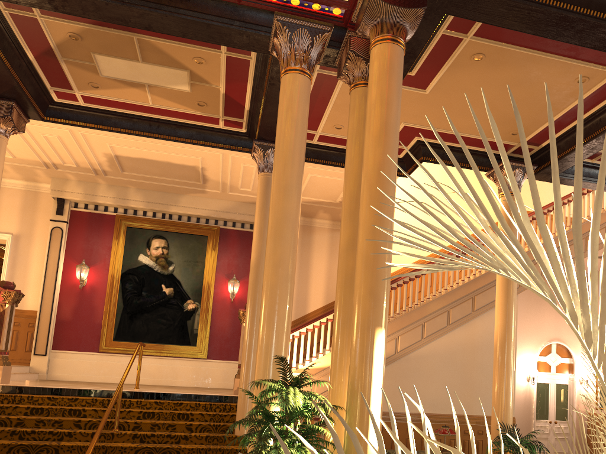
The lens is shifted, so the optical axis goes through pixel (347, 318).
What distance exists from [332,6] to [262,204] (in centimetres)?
360

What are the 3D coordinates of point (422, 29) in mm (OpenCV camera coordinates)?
(839, -3255, 5782)

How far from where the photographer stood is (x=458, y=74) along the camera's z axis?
279 inches

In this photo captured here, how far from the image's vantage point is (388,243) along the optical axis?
196 inches

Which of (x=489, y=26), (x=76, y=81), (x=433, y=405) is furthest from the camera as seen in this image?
(x=433, y=405)

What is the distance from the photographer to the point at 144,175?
11.8 m

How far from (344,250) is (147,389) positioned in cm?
580

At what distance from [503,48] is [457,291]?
532 cm

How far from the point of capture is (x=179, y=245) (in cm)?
1317

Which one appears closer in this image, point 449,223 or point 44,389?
point 44,389

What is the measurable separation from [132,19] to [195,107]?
8.19 ft

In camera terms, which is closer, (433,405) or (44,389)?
(44,389)

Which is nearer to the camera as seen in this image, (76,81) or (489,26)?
(489,26)

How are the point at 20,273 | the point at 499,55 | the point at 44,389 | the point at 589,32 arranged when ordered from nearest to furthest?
the point at 589,32 < the point at 499,55 < the point at 44,389 < the point at 20,273

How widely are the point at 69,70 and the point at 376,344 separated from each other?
21.1 ft

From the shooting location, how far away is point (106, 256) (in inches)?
501

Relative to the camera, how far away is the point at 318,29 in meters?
5.76

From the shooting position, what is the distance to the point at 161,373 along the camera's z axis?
12756mm

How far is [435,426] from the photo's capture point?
34.9 ft

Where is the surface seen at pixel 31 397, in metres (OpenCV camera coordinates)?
(-5.07, 1.29, 8.39)

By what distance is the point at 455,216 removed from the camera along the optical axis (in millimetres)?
15429

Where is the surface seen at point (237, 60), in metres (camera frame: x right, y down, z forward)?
(-1.51, -3.55, 7.05)

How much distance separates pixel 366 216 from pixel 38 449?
5.82 metres
